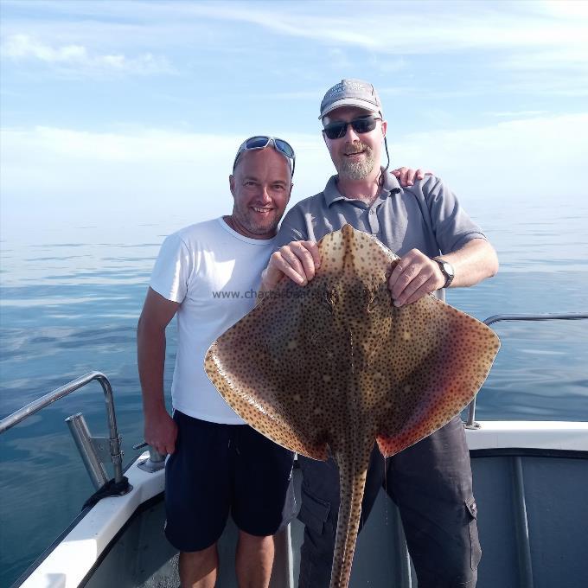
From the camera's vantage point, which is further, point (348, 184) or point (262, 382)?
point (348, 184)

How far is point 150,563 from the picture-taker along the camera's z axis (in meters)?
3.31

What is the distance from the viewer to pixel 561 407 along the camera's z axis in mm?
8555

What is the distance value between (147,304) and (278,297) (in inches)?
42.5

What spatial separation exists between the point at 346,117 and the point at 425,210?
27.9 inches

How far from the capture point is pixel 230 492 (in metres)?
2.96

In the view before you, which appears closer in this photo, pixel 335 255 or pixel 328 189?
pixel 335 255

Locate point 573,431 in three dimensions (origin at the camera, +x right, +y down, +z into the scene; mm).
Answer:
(1908, 941, 3441)

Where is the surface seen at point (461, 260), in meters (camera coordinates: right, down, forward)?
(0.79, -0.16, 2.38)

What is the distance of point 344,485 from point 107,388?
1600 millimetres

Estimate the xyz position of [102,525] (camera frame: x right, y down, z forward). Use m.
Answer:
(-1.08, 1.30, 2.83)

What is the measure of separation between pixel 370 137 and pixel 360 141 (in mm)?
68

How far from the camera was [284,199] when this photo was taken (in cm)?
300

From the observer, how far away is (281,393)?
2.12m

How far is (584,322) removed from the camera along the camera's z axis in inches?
521

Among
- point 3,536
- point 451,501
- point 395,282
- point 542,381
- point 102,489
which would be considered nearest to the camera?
point 395,282

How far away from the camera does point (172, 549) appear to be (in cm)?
341

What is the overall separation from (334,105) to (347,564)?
7.56 ft

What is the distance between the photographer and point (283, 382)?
6.93 ft

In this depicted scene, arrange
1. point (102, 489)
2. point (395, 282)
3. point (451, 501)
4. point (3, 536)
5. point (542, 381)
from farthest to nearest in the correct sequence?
point (542, 381) > point (3, 536) > point (102, 489) > point (451, 501) > point (395, 282)

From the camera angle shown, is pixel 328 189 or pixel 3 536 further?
pixel 3 536

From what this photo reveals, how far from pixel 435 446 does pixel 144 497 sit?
1.90 m

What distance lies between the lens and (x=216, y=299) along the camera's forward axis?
9.29ft
